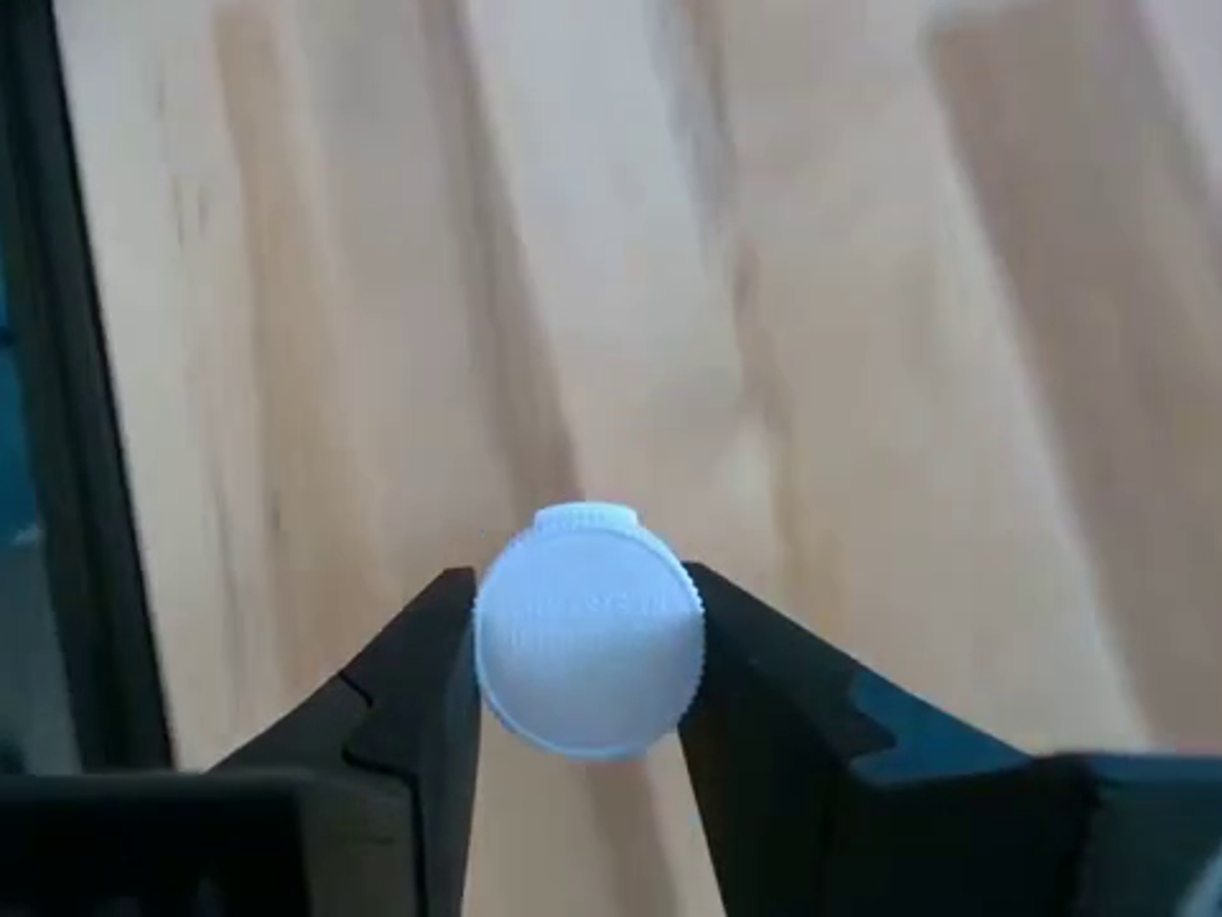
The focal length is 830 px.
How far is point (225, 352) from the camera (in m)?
0.183
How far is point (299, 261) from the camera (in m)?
0.183
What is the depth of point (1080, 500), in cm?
15.4
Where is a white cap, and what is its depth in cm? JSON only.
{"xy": [589, 610], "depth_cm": 8.9}
